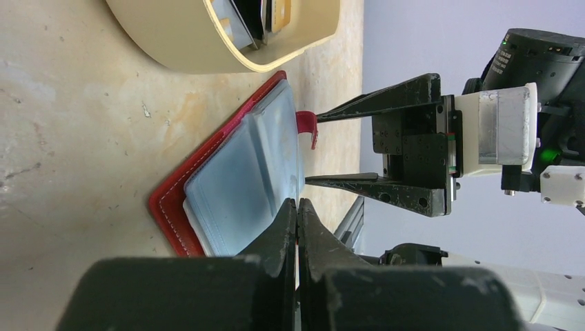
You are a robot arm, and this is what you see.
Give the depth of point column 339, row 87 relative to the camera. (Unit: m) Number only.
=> 0.438
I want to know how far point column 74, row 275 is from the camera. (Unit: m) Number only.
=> 0.096
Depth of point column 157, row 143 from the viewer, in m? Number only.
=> 0.126
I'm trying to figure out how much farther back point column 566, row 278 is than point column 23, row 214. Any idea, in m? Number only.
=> 0.298
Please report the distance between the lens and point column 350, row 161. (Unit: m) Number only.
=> 0.562
